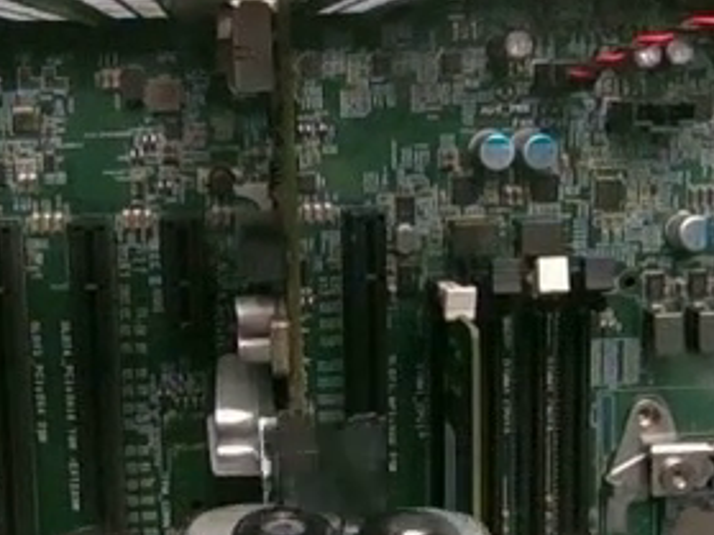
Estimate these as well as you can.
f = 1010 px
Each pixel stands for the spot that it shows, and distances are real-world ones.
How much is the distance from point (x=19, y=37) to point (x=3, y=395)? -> Straight line: 8.1 centimetres.
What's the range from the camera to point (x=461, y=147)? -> About 23.2 centimetres from the camera.
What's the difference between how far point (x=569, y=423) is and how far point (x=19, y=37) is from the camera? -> That's about 3.3 centimetres.
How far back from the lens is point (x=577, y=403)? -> 24.5 centimetres or so.
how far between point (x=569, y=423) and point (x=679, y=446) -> That's roughly 2.6 centimetres.
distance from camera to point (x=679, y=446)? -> Its depth is about 24.9 centimetres.
